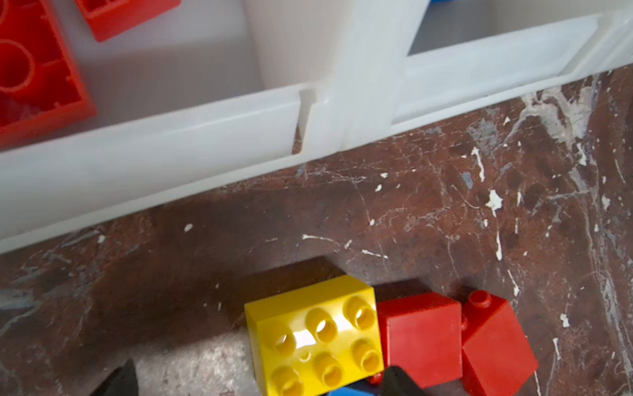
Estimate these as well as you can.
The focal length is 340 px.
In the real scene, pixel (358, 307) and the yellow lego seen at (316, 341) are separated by 1.9 centimeters, point to point.
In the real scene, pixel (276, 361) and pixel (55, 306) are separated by 7.9 centimeters, point to point.
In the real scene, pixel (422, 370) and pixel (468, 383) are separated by 3.6 centimeters, point to point.
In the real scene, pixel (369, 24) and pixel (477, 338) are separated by 14.2 centimeters, point to point.
